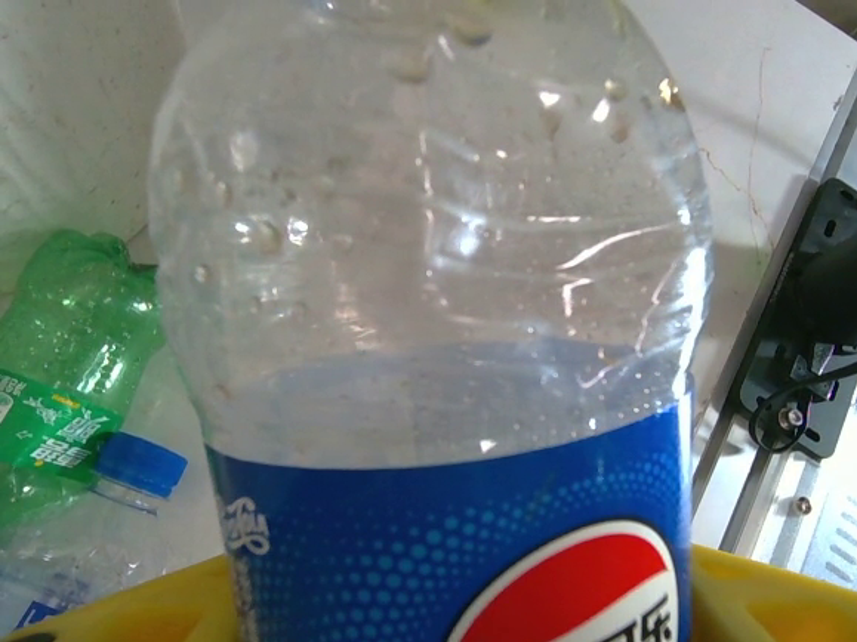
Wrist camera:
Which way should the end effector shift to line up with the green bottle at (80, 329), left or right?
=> Left.
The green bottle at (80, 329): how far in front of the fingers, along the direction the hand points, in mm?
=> About 142 mm.
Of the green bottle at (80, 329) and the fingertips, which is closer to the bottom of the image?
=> The fingertips.
